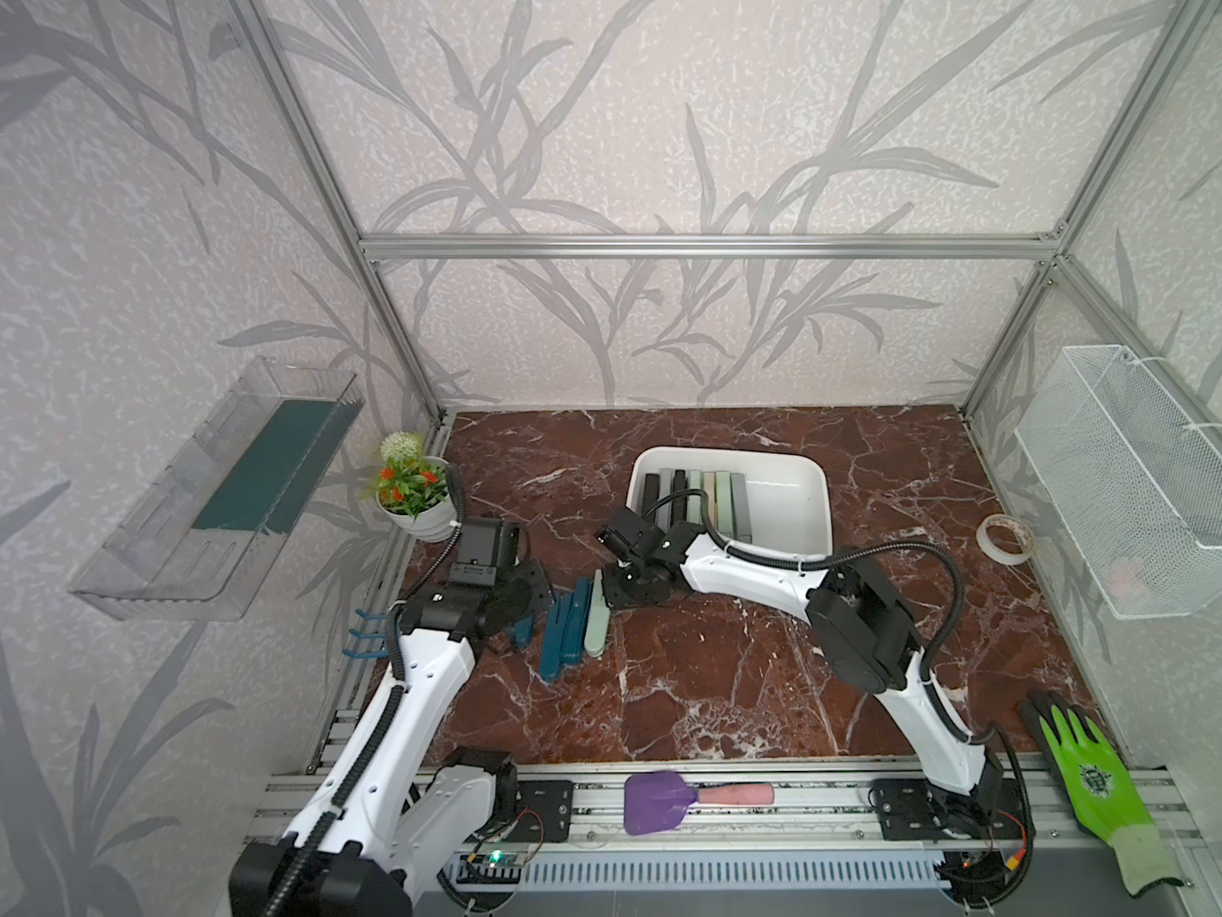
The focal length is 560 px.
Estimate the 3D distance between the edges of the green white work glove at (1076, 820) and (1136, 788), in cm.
10.1
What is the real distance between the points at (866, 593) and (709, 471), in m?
0.519
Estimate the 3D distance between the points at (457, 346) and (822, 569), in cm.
89.2
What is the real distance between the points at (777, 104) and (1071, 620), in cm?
96.7
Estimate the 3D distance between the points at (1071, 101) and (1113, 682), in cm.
87.4
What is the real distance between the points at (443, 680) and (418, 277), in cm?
78.3
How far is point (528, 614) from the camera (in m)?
0.720
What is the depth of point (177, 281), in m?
0.641
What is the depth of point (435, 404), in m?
1.244
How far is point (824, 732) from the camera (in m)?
0.817
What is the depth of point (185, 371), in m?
0.649
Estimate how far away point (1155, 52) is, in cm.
75.7
